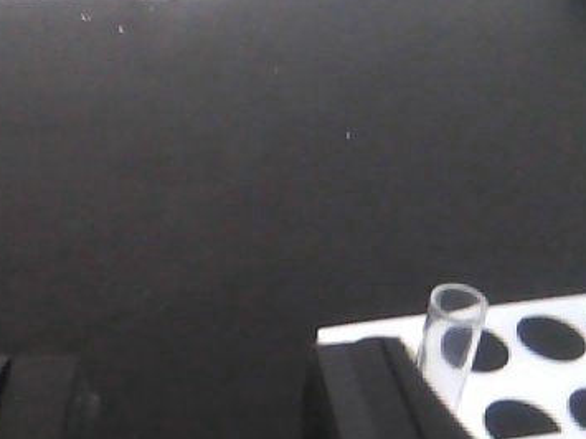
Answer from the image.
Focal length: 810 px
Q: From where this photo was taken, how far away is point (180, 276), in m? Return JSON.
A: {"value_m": 0.450}
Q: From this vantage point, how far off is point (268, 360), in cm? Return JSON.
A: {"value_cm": 40.6}
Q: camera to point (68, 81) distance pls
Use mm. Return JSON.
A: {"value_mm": 614}
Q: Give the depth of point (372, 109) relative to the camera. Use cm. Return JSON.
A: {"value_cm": 60.9}
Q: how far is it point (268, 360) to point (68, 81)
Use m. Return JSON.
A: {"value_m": 0.316}
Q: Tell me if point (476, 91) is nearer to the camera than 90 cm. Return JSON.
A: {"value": true}
